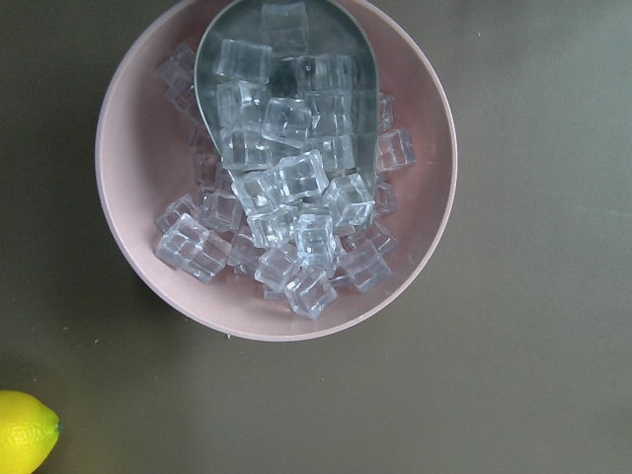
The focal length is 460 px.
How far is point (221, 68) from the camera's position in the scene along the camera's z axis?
250mm

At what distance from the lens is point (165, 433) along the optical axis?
362mm

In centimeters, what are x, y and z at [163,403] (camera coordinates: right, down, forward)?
(-12.1, 13.2, 35.9)

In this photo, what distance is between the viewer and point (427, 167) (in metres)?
0.29

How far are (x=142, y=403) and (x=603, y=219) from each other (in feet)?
1.34

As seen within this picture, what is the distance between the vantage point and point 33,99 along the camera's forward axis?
322mm

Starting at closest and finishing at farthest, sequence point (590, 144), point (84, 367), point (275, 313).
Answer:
point (275, 313), point (84, 367), point (590, 144)

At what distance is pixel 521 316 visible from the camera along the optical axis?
38.9cm

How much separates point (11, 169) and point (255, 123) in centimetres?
19.6

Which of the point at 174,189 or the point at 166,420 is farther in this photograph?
the point at 166,420

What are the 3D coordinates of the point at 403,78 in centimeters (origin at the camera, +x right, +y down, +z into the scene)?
(5.3, -9.7, 28.1)

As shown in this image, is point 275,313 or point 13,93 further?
point 13,93

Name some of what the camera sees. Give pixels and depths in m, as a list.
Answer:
- metal scoop (222, 40): 0.242 m

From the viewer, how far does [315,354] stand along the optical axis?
1.214 feet

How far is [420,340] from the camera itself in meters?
0.38

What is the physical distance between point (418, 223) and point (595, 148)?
0.20 m

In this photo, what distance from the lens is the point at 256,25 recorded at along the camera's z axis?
245mm

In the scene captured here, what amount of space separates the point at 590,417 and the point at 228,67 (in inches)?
16.55
